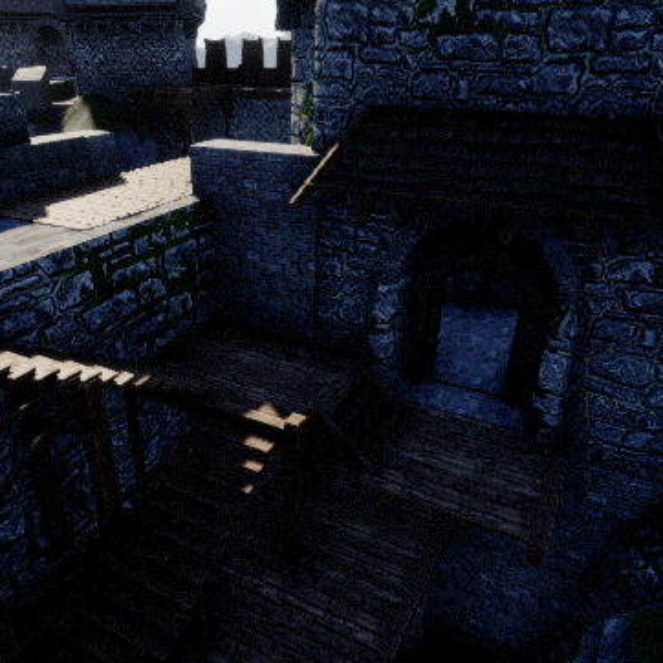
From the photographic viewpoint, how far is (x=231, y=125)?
28.7 meters

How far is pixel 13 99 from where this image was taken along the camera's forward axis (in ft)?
38.8

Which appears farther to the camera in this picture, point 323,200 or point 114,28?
point 114,28

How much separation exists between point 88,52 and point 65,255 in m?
21.7

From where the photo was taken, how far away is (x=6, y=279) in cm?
823

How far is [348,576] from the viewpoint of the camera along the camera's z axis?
431 inches

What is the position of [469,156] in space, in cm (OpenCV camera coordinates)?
(211, -273, 989)

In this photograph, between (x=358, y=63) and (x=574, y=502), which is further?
(x=574, y=502)

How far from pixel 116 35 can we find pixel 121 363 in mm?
21991

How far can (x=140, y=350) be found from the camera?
11.4m

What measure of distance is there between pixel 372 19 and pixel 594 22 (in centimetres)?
327

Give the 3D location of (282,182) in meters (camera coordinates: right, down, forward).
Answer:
(-1.02, -2.89, 11.74)

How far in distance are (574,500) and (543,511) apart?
2.53 m

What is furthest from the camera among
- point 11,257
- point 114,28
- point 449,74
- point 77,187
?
point 114,28

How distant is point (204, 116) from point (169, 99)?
6.58 ft

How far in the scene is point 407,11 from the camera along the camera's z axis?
988cm

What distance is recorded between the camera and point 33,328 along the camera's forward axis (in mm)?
8844

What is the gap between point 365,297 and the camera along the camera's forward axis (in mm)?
12063

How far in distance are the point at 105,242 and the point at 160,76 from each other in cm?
2037

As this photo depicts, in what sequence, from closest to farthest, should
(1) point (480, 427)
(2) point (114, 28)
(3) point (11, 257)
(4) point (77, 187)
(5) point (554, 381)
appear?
1. (3) point (11, 257)
2. (5) point (554, 381)
3. (1) point (480, 427)
4. (4) point (77, 187)
5. (2) point (114, 28)

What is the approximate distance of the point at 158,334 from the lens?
11.8 metres

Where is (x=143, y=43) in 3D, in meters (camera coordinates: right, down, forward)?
(-8.57, -12.87, 26.52)

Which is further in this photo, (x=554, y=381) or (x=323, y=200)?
(x=323, y=200)
